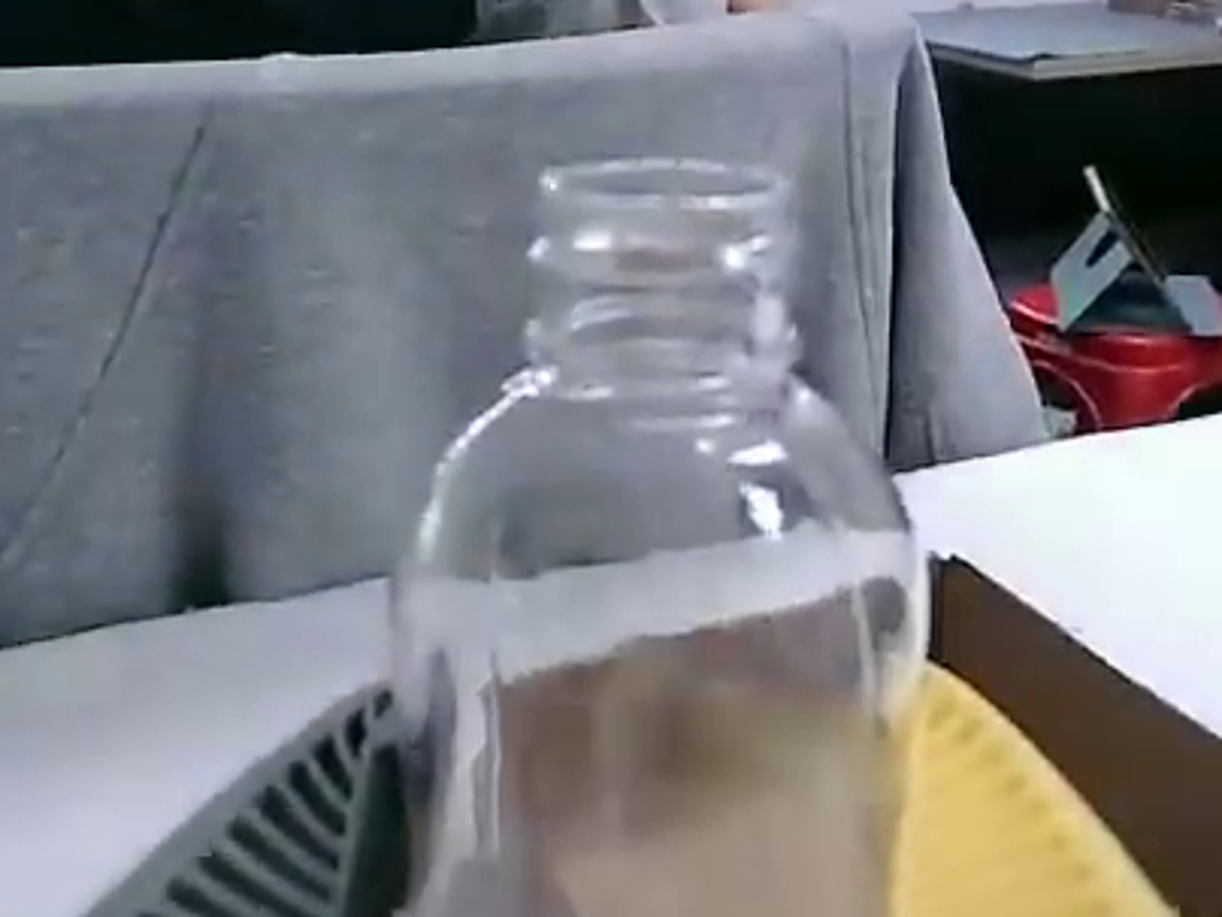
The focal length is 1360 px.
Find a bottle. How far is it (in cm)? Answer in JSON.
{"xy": [654, 609], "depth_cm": 9.7}
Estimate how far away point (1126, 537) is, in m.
0.509
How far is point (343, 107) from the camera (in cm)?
42.4
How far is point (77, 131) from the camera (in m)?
0.406
